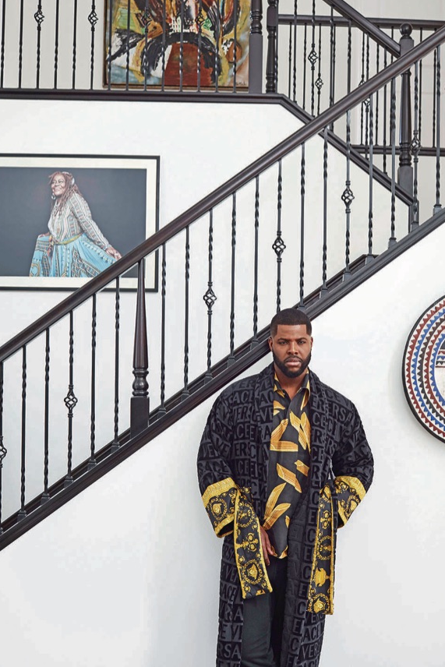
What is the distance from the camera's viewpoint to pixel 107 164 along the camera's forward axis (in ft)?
15.4

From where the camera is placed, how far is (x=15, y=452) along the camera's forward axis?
4603 millimetres

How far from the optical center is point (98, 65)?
261 inches

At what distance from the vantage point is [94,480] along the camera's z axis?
3.20m

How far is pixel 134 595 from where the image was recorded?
318 centimetres

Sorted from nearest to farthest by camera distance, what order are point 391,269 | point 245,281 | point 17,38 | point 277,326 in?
point 277,326 → point 391,269 → point 245,281 → point 17,38

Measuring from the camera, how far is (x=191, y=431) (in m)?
3.22

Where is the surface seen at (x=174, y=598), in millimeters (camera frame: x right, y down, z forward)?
(-185, 1017, 3167)

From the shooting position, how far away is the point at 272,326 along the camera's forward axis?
9.32 feet

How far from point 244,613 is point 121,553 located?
2.04 ft

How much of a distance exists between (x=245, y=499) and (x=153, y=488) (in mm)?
530

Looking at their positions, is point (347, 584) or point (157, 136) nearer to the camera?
point (347, 584)

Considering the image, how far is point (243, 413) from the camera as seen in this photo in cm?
286

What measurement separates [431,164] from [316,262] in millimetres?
1662

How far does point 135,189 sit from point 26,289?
0.83 metres

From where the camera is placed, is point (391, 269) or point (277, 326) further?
point (391, 269)

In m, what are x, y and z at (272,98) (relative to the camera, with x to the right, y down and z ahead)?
(0.28, -1.32, 4.73)

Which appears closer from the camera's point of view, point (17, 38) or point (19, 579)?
point (19, 579)

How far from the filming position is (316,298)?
3624 mm

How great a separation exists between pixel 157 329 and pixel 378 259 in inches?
67.0

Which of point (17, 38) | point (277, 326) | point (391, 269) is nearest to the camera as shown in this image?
point (277, 326)

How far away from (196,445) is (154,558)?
1.52 ft

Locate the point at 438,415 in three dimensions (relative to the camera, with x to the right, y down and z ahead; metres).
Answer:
(0.84, 0.32, 3.20)
